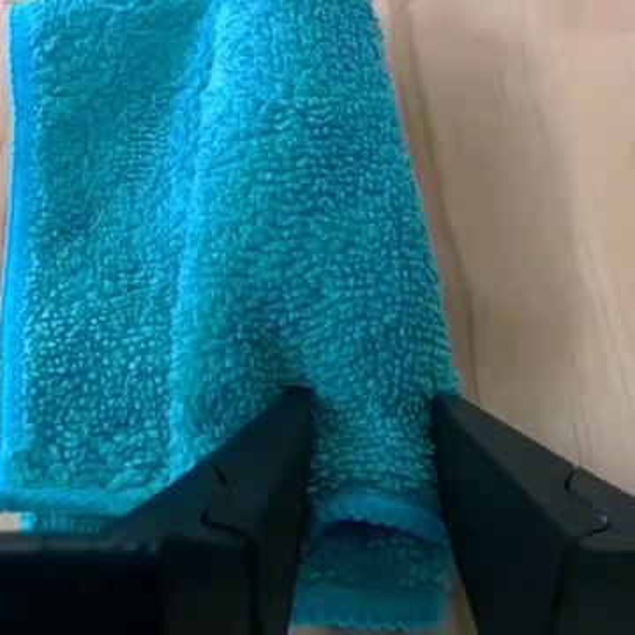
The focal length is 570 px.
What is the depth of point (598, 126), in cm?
14.2
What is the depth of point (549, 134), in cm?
14.1
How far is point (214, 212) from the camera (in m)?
0.111
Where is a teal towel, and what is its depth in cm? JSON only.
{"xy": [221, 276], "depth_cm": 10.6}
